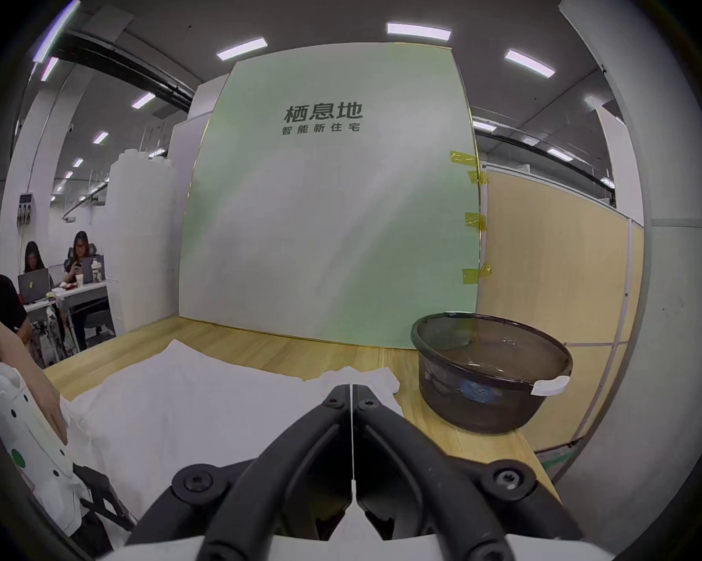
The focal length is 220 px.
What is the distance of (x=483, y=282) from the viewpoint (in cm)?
73.4

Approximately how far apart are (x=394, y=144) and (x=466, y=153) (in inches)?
11.24

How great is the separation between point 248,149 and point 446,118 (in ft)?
2.547

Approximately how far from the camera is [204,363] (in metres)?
0.481

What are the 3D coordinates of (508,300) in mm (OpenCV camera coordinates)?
(622, 72, 739)

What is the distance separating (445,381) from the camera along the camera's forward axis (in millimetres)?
325

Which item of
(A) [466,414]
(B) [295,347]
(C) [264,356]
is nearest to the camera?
(A) [466,414]

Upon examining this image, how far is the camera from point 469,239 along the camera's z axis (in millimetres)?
716

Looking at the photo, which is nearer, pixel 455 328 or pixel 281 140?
pixel 455 328

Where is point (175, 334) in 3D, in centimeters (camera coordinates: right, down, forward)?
(-60.9, 18.1, 60.6)

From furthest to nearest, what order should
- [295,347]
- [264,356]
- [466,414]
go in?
[295,347] > [264,356] > [466,414]

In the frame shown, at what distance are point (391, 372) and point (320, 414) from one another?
0.526 metres

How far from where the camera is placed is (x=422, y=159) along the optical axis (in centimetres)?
70.1

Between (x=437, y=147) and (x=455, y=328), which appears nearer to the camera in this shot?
(x=455, y=328)

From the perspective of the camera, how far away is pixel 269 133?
26.82 inches

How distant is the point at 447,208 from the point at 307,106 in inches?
25.62

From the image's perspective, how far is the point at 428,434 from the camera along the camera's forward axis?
1.070 feet

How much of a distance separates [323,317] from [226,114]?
91.4 centimetres

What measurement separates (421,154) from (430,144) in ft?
0.217

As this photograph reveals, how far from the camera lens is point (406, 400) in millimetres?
432

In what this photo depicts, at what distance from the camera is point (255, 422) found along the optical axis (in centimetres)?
32.5

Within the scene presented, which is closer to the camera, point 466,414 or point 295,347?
point 466,414

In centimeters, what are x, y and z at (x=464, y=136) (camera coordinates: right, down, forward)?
(44.6, -57.9, 70.0)
